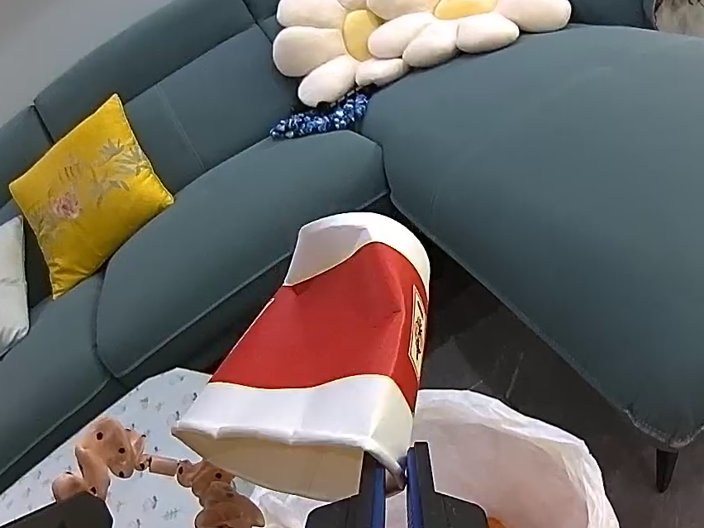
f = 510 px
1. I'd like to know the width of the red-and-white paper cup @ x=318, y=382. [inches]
3 in.
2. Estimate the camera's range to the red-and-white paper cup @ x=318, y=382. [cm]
13 cm.
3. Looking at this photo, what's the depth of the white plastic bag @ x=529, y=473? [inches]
14 in.
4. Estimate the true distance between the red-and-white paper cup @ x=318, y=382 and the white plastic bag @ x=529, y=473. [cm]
27 cm.
